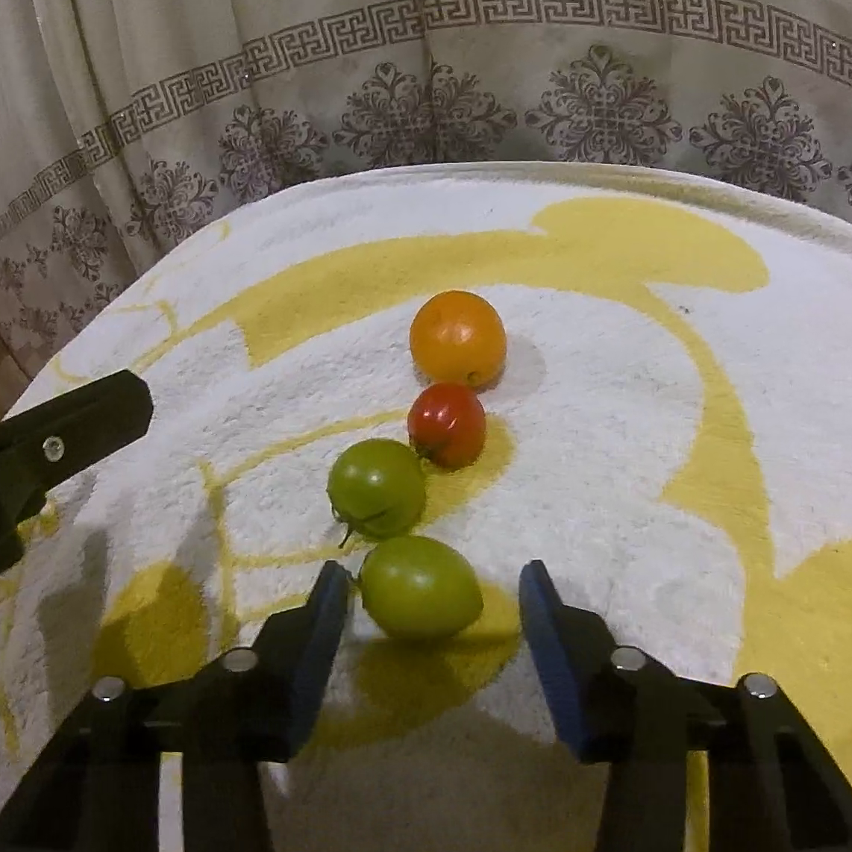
Which is the far one, the green tomato at pixel (377, 489) or the patterned curtain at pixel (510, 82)? Return JSON.
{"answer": "patterned curtain"}
In the real world, how wide is the red tomato at pixel (447, 425)? Report lengths in meters. Return JSON.
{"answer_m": 0.026}
What depth would a depth sensor at the camera report for the red tomato at pixel (447, 425)? Report lengths in meters. Return JSON.
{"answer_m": 0.144}
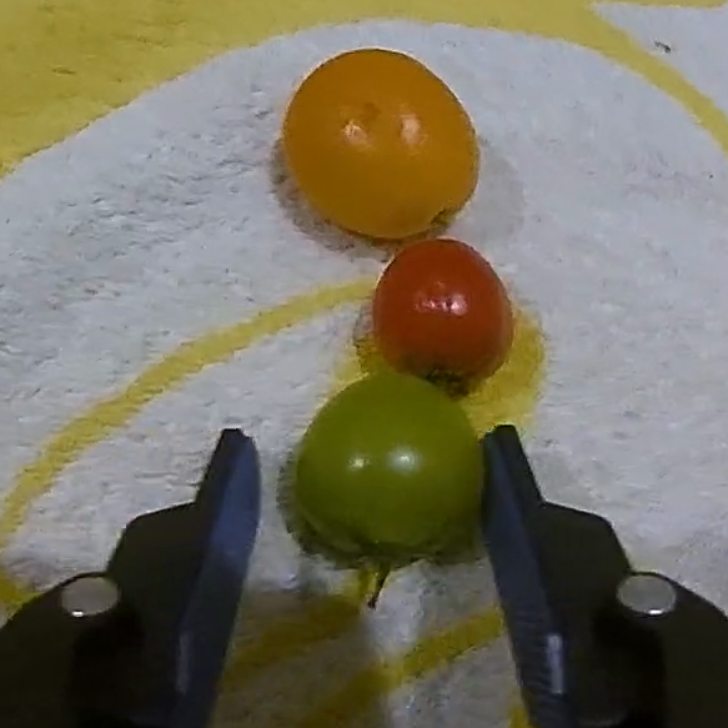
Which is the far one, the red tomato at pixel (442, 320) or the green tomato at pixel (390, 472)? Return JSON.
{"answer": "red tomato"}
In the real world, how wide is the orange fruit? Report lengths in meters. Return JSON.
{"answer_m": 0.041}
What depth would a depth sensor at the camera report for the orange fruit? Report lengths in meters. Return JSON.
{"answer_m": 0.147}
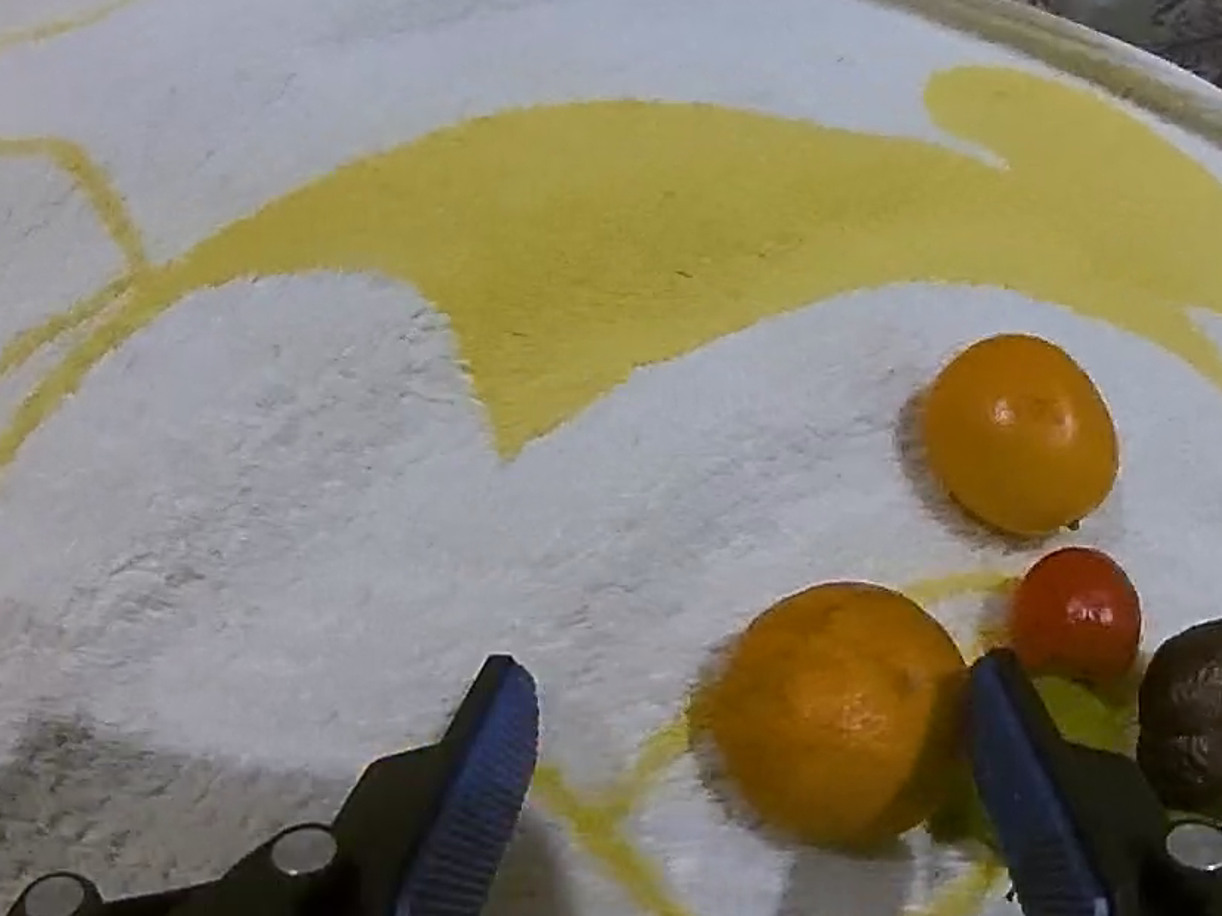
Which is the far one, the big orange or the dark brown fruit? Return JSON.
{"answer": "dark brown fruit"}
In the real world, how wide is the big orange? Report lengths in meters. Return JSON.
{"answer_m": 0.035}
What depth would a depth sensor at the camera report for the white-and-yellow towel? Report lengths in meters. Return JSON.
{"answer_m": 0.136}
